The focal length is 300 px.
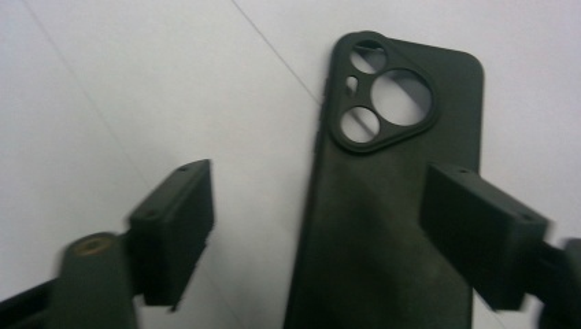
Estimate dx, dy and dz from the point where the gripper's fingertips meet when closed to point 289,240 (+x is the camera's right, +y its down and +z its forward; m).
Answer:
(-0.009, 0.029, 0.027)

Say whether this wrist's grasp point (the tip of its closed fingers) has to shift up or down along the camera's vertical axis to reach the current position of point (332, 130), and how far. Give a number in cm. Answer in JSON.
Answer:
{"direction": "up", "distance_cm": 2.2}

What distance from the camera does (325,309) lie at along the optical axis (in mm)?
129

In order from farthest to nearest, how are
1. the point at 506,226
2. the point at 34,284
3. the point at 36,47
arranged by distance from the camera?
the point at 36,47 > the point at 34,284 > the point at 506,226

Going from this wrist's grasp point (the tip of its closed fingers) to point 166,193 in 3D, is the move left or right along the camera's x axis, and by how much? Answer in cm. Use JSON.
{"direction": "left", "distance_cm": 4.0}

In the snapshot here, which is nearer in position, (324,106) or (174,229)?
(174,229)

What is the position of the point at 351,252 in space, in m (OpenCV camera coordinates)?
(0.028, 0.040, 0.134)

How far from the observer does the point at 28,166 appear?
0.474ft

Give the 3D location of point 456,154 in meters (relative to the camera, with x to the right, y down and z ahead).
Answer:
(0.082, -0.005, 0.145)

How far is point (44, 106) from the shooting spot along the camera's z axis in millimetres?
151

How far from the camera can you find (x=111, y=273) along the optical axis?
55mm

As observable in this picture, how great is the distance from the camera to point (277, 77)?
157mm

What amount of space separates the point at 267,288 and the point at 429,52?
0.144 meters

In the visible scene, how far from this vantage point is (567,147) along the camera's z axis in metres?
0.152

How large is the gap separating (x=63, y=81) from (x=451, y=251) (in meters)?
0.191

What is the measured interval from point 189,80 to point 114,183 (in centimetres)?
6.3

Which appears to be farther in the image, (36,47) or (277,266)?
(36,47)

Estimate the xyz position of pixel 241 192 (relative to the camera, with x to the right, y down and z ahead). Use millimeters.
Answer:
(-23, 14, 144)

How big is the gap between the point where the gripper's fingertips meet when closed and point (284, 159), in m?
0.038

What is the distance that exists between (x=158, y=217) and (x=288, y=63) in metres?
0.118

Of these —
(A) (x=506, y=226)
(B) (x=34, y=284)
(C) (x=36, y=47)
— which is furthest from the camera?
(C) (x=36, y=47)

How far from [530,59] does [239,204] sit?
176 millimetres

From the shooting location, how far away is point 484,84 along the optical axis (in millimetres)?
155

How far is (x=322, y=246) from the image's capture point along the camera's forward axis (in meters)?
0.134

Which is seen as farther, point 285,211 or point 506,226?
point 285,211

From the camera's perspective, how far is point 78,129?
0.149 m

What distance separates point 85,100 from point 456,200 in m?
0.172
